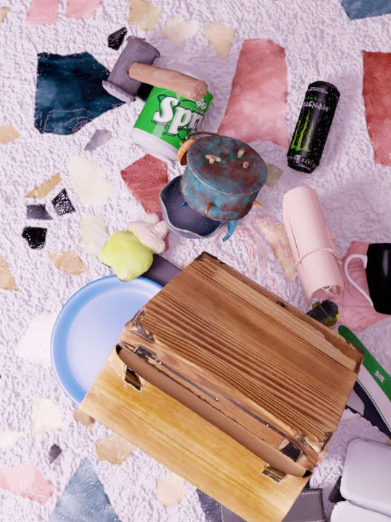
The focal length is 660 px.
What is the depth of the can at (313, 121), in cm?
102.8
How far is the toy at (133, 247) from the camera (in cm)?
103.2
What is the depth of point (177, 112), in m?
0.982
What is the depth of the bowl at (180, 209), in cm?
102.0
